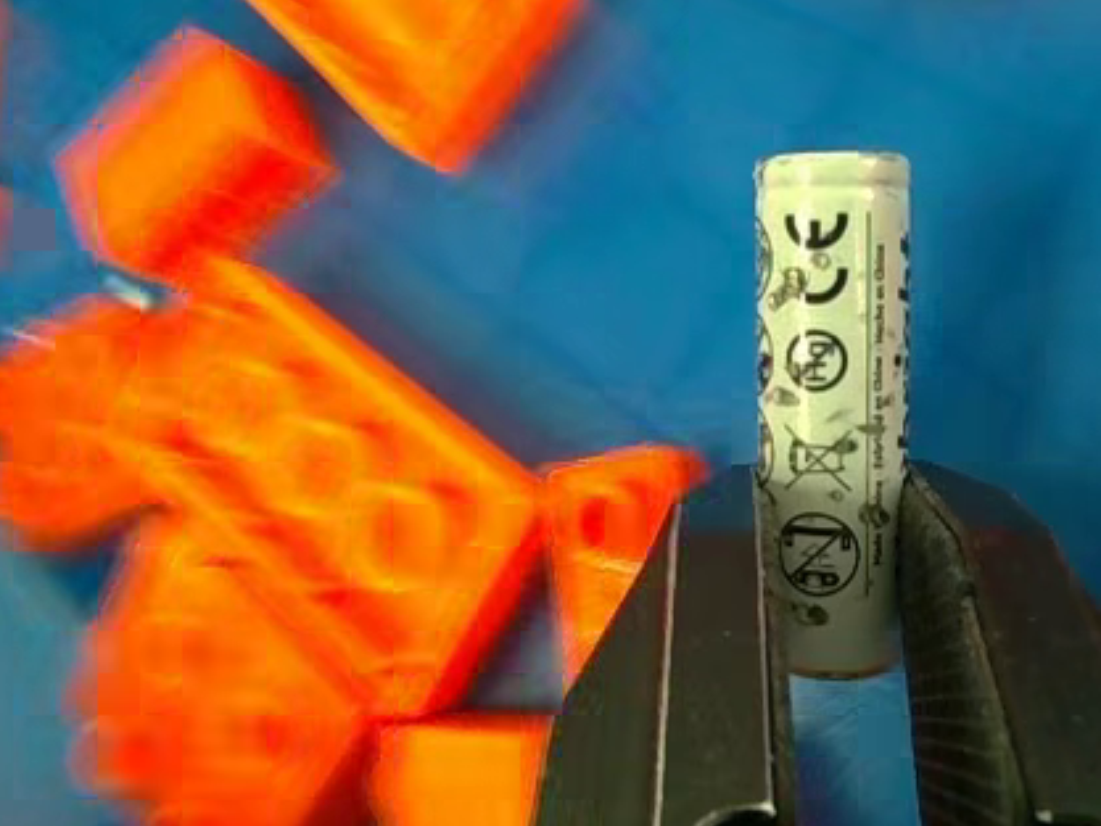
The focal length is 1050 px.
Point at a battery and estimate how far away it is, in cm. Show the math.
Position in the image: (833, 209)
Edges: (833, 154), (833, 676)
Apparent size = 676 − 154 = 522 px
Actual size ≈ 4.6 cm
Distance = focal length × actual size ÷ apparent size = 1050 × 4.6 ÷ 522 = 9.3 cm
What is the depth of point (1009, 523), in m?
0.082
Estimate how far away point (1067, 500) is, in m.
0.105
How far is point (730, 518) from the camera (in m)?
0.086
